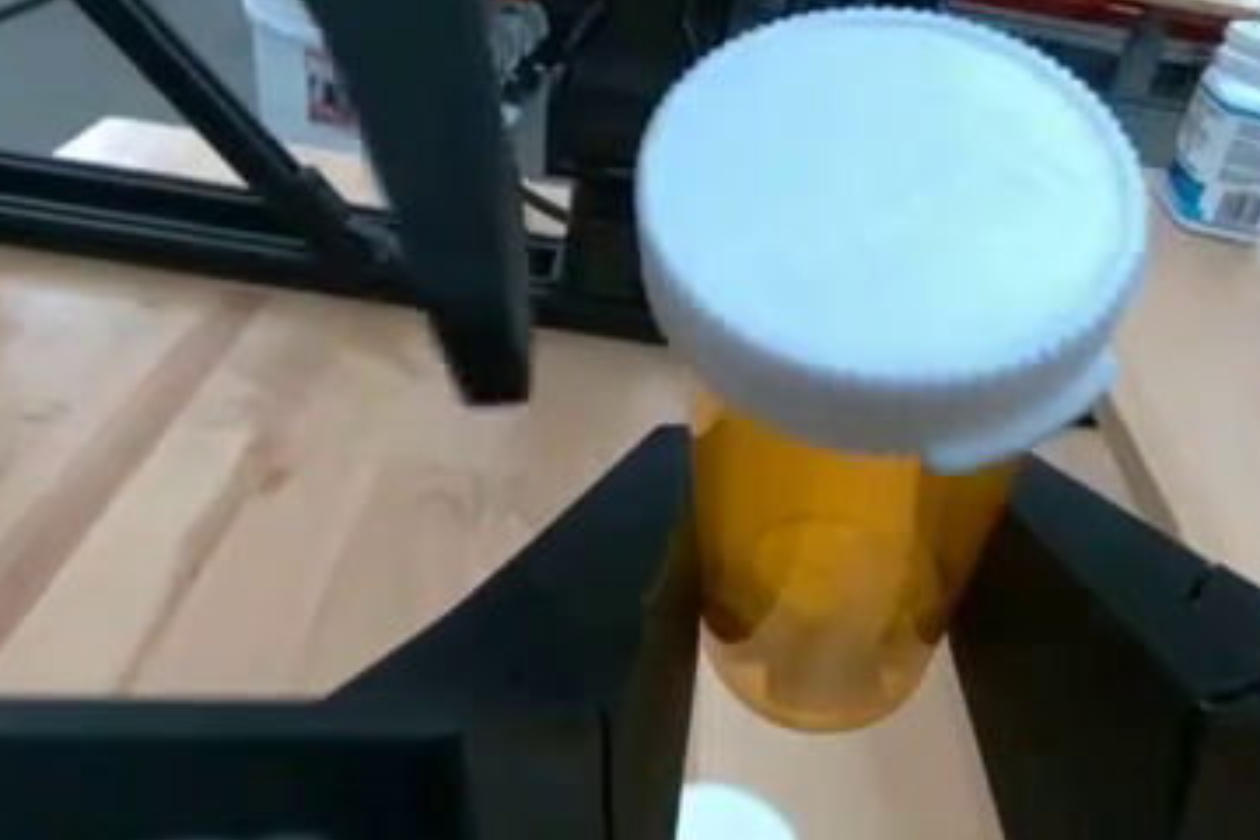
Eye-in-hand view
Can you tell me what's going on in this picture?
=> A black gripper is holding a translucent orange pill bottle with a white lid above a wooden work surface, with black equipment and another container in the background.
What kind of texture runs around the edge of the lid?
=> Fine vertical ridges
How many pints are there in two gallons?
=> There are 16 pints in two gallons.
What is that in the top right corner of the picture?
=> It's a white plastic bottle with a blue and white label.
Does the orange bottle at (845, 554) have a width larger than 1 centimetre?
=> yep
